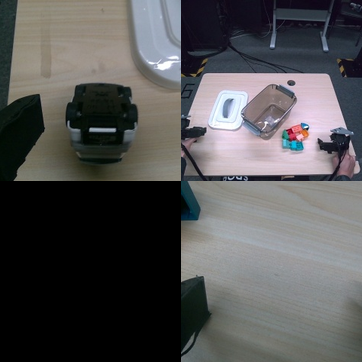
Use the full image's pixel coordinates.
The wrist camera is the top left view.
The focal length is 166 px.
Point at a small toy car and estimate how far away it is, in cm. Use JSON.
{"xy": [101, 118], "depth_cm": 9.3}
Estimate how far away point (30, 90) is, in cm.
15.1
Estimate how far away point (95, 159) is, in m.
0.108
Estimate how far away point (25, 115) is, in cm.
7.4
